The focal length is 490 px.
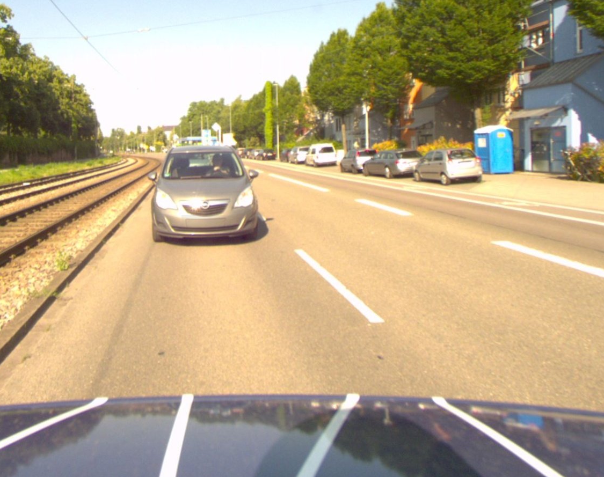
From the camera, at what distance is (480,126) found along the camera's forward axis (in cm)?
2915

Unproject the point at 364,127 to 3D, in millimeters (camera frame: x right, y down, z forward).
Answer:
(5189, -10040, 45430)

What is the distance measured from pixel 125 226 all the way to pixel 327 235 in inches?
172

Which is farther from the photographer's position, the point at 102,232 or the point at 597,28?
the point at 597,28

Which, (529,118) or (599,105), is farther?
(529,118)

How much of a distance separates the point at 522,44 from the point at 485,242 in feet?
69.5

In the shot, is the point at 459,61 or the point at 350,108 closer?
the point at 459,61

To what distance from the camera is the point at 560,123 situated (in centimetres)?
2333

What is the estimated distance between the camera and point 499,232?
1003 centimetres

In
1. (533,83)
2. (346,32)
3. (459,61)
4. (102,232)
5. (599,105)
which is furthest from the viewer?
(346,32)

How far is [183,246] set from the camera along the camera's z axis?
8.15 metres

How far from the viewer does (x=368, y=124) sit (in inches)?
1543

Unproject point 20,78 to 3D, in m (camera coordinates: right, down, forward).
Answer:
(-27.35, -15.13, 41.28)

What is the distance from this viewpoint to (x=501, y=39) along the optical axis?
83.4ft

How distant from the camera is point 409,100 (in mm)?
42445

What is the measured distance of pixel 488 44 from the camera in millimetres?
26238

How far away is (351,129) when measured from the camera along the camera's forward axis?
54.6 meters

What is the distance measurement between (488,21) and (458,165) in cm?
876

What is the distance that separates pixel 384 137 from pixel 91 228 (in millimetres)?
37242

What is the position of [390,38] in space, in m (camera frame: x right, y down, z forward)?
(6.21, -14.58, 36.24)

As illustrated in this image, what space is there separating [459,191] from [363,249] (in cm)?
1341

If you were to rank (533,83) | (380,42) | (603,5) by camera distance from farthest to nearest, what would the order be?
(380,42)
(533,83)
(603,5)

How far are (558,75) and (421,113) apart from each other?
38.1ft
